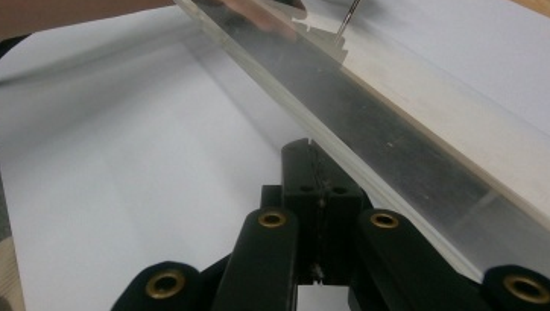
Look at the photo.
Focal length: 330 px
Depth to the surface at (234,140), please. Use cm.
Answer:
It's roughly 24.5 centimeters from the lens.
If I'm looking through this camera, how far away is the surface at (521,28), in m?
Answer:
About 0.327 meters.
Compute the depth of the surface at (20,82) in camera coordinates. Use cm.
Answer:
The camera is 29.3 centimeters from the surface at (20,82).
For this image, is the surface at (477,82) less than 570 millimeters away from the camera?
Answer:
yes
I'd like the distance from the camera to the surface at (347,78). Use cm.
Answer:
28.2 centimeters.
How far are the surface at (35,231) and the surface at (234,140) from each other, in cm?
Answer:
Around 13.9 centimeters.
